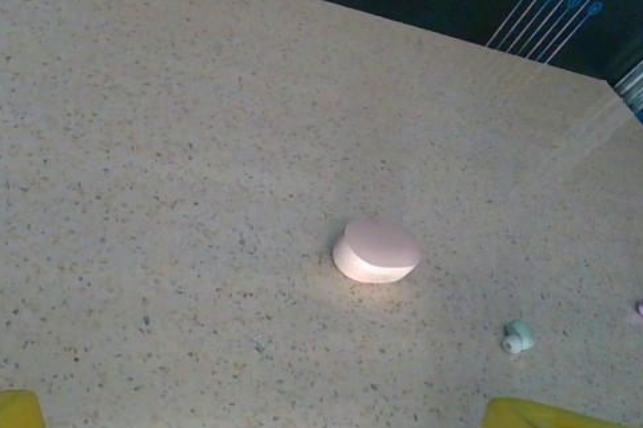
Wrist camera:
The camera is separated from the pink case at (376, 250) by 33.6 centimeters.
The 3D distance between the pink case at (376, 250) and the table at (95, 182) comes to 18.3 centimeters.
A grasp on the pink case at (376, 250) requires a jaw opening of about 6.1 centimeters.
